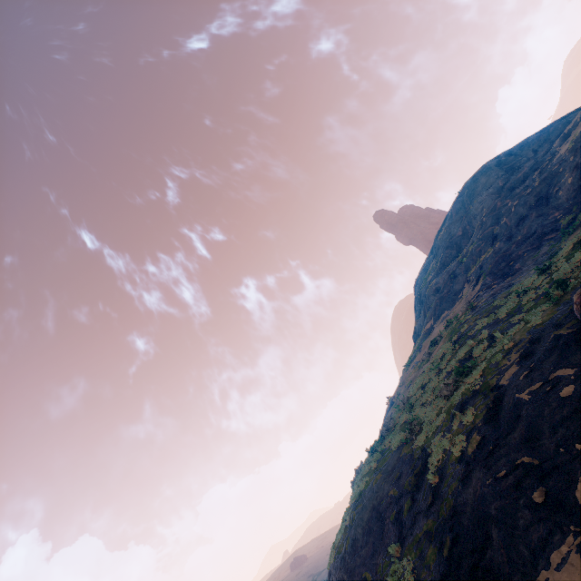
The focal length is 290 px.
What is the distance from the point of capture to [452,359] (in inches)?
695

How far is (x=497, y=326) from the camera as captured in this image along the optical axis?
51.9 feet

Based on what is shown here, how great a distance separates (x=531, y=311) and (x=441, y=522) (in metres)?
10.2

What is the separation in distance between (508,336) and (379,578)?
37.8 feet

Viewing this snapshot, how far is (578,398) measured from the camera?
8062 millimetres

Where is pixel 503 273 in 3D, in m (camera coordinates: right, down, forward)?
(17.95, -1.42, 24.50)

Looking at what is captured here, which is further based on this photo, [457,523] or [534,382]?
[534,382]

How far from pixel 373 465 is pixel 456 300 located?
893 inches

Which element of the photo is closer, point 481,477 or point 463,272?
point 481,477

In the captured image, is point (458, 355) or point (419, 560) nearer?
point (419, 560)

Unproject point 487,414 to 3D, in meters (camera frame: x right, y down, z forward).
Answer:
(7.06, 4.43, 10.39)

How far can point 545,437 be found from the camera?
320 inches

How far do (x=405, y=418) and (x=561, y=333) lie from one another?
32.5 feet

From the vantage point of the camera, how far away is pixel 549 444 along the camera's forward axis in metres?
7.89

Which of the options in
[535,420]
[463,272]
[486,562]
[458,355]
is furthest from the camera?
[463,272]

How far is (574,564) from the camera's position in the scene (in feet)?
19.7

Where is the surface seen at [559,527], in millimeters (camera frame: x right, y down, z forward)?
(6149, 5423, 6637)

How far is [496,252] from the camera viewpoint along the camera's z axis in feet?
91.4

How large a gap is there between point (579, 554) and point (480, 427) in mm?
4371

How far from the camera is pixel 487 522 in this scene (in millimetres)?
8031

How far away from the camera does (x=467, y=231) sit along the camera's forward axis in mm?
39344

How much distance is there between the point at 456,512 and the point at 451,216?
49342 millimetres

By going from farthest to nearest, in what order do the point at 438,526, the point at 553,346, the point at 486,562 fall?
the point at 553,346 → the point at 438,526 → the point at 486,562
